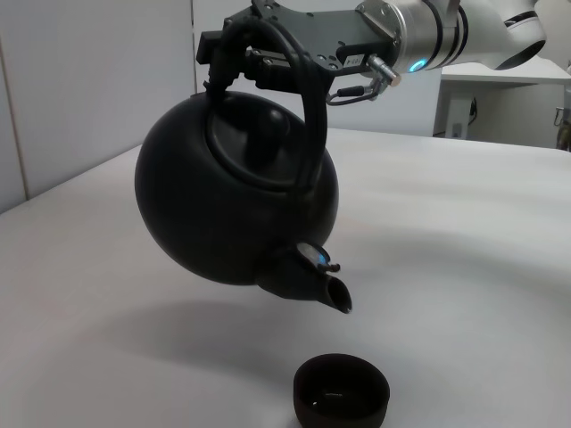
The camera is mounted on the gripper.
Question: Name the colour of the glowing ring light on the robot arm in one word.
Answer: Blue

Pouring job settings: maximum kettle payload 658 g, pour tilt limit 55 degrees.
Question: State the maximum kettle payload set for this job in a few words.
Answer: 658 g

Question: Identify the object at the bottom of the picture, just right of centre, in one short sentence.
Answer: It is a small, dark, round cup.

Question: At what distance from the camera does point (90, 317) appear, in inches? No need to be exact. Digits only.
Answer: 16

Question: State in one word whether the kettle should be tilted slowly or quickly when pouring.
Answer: Slowly

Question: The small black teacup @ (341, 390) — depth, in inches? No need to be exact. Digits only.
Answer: 12

